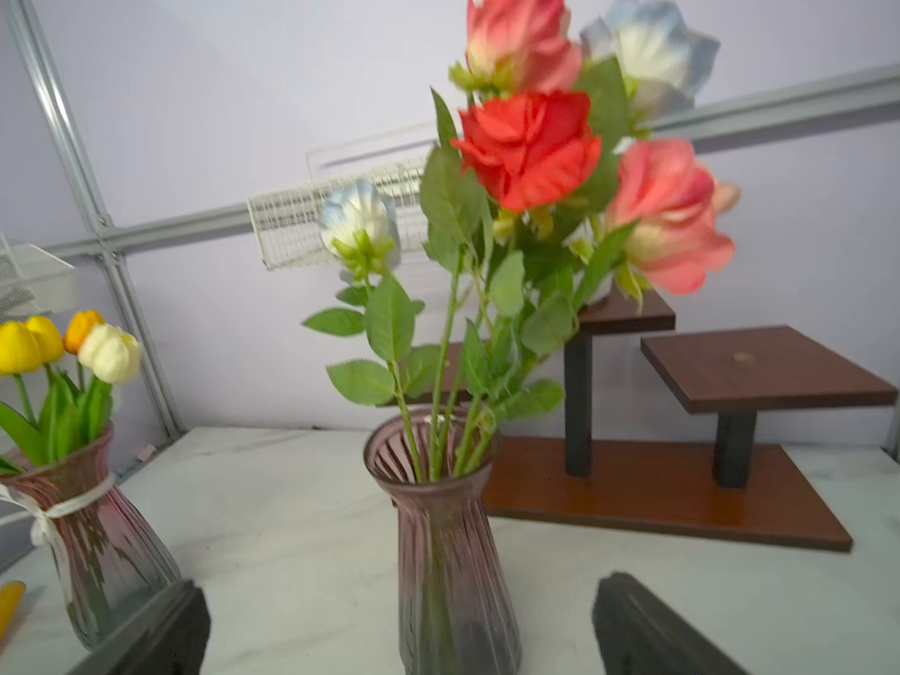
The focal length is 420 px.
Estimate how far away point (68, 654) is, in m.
0.450
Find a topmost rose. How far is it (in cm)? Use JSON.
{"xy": [516, 39], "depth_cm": 24.7}
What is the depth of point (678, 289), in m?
0.227
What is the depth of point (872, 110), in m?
0.405
